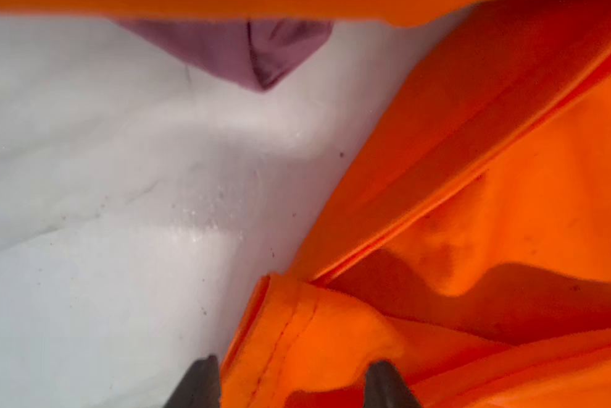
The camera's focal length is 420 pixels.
How far to the left or right of where the gripper is pointing is the cloth at 605,235? In millimetres, please. Leave out the unit. Count right as positive.
109
How much farther forward along the gripper's axis is the cloth at 605,235 than the fingertips? In millimetres, please. Leave out the unit.
56
